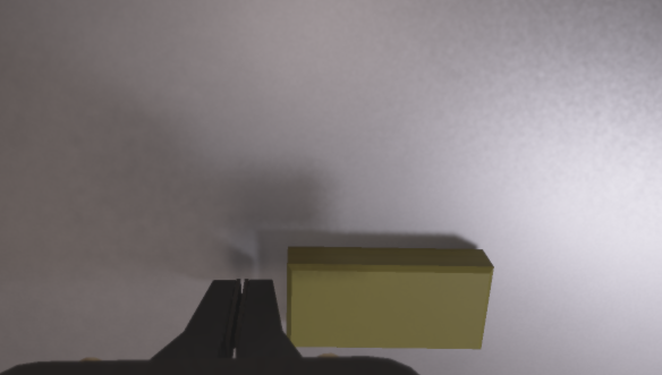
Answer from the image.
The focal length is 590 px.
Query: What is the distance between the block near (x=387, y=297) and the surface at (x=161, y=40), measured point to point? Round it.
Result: 7 cm
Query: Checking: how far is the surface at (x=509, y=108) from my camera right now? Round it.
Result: 13 cm
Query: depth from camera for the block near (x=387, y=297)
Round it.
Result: 13 cm
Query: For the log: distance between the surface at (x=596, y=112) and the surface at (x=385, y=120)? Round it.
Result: 5 cm
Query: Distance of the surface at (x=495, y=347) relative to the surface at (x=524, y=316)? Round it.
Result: 1 cm
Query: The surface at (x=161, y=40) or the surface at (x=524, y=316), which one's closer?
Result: The surface at (x=161, y=40)
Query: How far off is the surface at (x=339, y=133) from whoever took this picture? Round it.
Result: 13 cm
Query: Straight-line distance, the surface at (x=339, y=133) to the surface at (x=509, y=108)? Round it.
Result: 4 cm
